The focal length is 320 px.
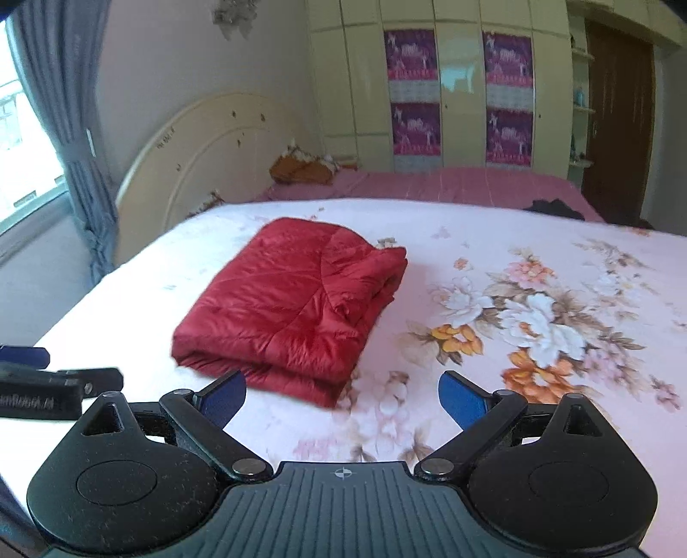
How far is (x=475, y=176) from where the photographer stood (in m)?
1.73

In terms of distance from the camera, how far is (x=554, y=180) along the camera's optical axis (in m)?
1.62

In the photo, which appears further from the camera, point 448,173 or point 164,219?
point 448,173

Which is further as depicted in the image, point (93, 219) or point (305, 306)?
point (93, 219)

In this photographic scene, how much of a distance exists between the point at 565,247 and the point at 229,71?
1.69 metres

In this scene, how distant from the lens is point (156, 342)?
0.40m

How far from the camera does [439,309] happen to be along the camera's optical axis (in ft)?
1.37

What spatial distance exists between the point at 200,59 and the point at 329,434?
1.64 meters

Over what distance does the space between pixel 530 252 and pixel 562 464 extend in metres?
0.57

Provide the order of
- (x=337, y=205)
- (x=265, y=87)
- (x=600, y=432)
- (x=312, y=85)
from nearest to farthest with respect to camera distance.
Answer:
(x=600, y=432) → (x=337, y=205) → (x=265, y=87) → (x=312, y=85)

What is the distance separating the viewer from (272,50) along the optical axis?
5.122 ft

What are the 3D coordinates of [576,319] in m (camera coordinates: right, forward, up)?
(0.322, 0.361, -0.034)

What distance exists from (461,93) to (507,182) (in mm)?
916

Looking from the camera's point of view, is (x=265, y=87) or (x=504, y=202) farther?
(x=265, y=87)

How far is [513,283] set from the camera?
0.45 m

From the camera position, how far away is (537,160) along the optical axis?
80.07 inches

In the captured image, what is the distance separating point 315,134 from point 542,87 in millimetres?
1836

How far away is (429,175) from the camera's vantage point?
1782 millimetres

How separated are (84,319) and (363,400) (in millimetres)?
536

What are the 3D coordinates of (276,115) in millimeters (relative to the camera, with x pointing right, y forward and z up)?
(-425, 1709, 1105)

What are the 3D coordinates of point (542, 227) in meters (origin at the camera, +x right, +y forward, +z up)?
(0.429, 0.592, 0.149)

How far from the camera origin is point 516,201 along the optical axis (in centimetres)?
137.4

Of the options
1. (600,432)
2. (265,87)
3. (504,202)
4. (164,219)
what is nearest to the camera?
(600,432)
